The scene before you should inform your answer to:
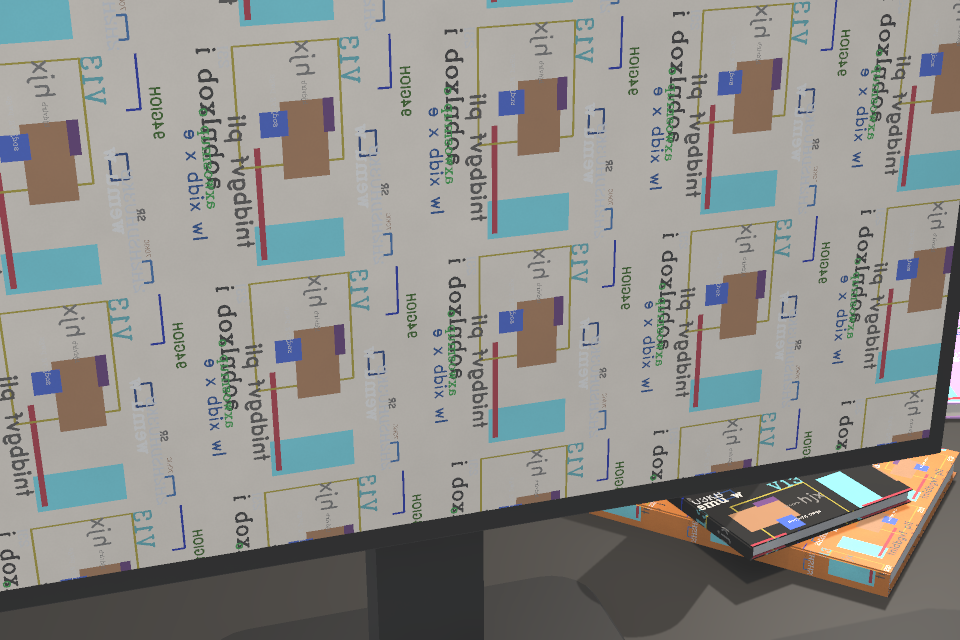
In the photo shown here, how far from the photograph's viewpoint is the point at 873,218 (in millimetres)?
734

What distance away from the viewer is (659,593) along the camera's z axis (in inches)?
34.26

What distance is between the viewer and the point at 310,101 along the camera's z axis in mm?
628

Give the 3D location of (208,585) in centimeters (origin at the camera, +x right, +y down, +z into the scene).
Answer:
(-15.8, 15.5, 88.0)

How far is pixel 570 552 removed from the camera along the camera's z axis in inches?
35.83

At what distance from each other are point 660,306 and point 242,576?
1.063ft

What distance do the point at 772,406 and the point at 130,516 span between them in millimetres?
318

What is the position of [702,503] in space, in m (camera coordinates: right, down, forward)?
(0.134, 0.111, 0.912)

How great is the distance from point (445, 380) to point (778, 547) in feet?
0.93

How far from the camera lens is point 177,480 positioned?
0.68 metres

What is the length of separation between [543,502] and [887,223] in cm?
21.7

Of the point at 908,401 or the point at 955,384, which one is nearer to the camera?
the point at 908,401

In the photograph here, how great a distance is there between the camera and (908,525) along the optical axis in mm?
905

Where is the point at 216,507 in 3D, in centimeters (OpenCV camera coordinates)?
(-12.0, 8.6, 68.9)

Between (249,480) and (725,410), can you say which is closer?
(249,480)

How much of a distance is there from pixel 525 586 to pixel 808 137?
0.31m

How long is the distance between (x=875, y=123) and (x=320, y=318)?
0.909 feet

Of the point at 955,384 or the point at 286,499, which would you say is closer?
the point at 286,499

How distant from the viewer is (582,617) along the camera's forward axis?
83.2 centimetres

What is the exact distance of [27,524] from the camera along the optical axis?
0.67 meters

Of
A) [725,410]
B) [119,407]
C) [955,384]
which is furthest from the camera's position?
[955,384]

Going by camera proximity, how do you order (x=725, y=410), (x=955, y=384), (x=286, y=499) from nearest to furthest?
(x=286, y=499) < (x=725, y=410) < (x=955, y=384)

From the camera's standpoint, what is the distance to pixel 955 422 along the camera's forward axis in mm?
1059
